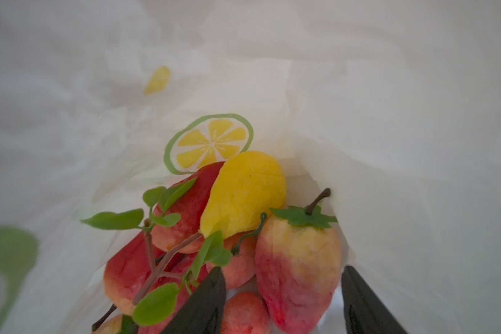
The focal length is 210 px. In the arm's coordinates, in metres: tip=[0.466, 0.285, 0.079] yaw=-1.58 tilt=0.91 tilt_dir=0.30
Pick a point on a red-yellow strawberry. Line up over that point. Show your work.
Red-yellow strawberry: pixel (297, 268)
Going straight down, the gripper lands at: (292, 273)
Gap right in the image ≈ 0.003 m
Gap up in the image ≈ 0.002 m
Image right, in the arm's axes = (cos(yaw), sin(yaw)) = (cos(-1.58), sin(-1.58)) = (-0.009, -1.000)
Image up, in the arm's axes = (-sin(yaw), cos(yaw)) = (1.000, -0.009)
Move = gap right * image right + gap up * image up = 0.003 * (-0.009, -1.000) + 0.002 * (1.000, -0.009) = (0.002, -0.003) m
Goal = tip + move = (0.466, 0.285) + (0.002, -0.003) = (0.468, 0.282) m
Length of the move = sqrt(0.002^2 + (-0.003)^2) = 0.004 m
Already lined up (within 0.02 m)? 0.004 < 0.02, so yes
